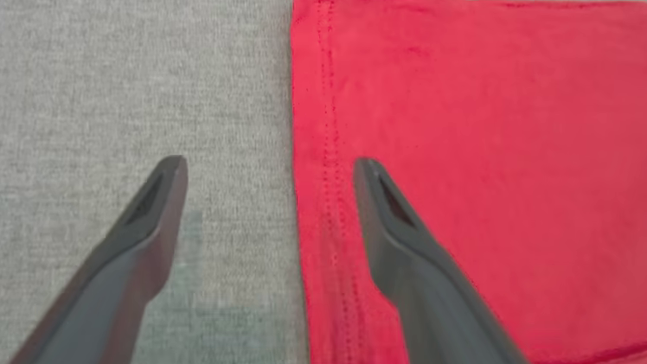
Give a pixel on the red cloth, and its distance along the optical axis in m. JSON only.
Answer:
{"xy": [569, 153], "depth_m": 0.189}

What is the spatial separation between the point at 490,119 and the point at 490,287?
2.66 inches

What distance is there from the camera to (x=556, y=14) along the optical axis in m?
0.213

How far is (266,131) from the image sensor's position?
0.157m

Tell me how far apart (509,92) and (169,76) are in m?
0.143

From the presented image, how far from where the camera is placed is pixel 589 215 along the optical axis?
0.182 m

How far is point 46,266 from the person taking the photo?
0.406 feet

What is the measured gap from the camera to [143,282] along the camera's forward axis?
0.075 m

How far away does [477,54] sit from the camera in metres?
0.193

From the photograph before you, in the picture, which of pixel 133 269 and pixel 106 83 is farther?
pixel 106 83

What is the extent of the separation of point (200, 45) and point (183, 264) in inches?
3.37

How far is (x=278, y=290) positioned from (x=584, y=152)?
0.460 feet

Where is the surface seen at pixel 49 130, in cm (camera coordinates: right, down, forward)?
(-9.6, -1.8, 13.5)

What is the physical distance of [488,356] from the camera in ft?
0.218

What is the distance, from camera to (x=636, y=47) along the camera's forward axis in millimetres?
217

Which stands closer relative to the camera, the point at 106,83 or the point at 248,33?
the point at 106,83

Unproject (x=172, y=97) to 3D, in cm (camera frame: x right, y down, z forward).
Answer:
(-5.6, -3.2, 15.1)

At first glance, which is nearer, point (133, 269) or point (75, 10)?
point (133, 269)
